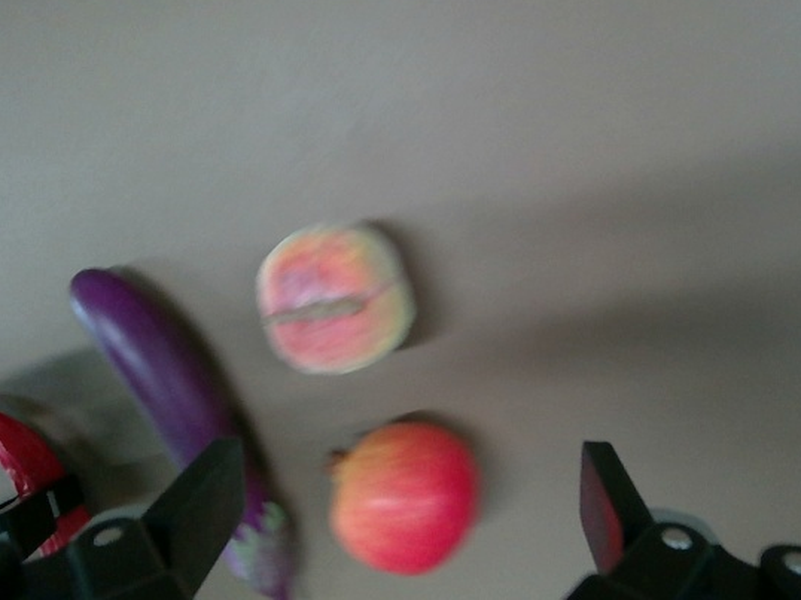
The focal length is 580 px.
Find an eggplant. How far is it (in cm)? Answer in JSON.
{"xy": [148, 346], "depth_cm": 32.2}
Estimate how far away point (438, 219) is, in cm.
32.3
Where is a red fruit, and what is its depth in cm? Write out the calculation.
Position in the image: (407, 484)
Opposite edges: (334, 495), (477, 500)
Size in the image = √((477 − 334)² + (500 − 495)²) = 143 px
Physical size ≈ 7.4 cm
Depth = focal length × physical size ÷ size in the image = 580 × 7.4 ÷ 143 = 30.0 cm
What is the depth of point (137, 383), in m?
0.323
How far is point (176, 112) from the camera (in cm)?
33.3
